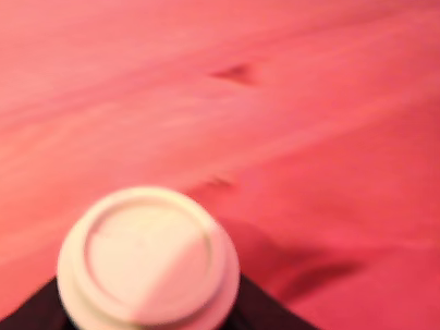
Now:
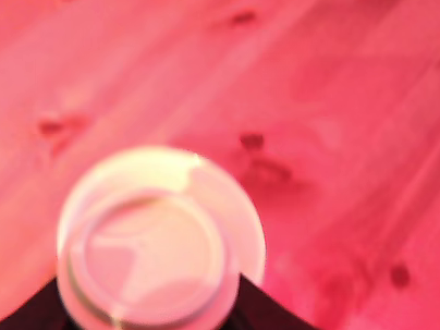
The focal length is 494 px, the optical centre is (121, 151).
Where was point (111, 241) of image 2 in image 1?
moved
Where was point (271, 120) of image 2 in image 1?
out of view
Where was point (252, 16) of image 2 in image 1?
out of view
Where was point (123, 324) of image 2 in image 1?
moved
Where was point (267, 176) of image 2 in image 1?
out of view
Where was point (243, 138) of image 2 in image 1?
out of view
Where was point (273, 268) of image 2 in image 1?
out of view
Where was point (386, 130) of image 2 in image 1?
out of view
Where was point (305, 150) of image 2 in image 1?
out of view
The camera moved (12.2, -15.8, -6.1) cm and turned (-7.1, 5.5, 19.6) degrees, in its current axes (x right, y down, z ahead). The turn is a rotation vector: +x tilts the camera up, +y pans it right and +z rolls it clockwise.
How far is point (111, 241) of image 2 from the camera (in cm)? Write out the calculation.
Match in image 1: it moved, so can't triangulate
Estimated depth: about 9.8 cm
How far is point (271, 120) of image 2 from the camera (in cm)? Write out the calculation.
Match in image 1: out of view, so can't triangulate
Estimated depth: about 31.7 cm
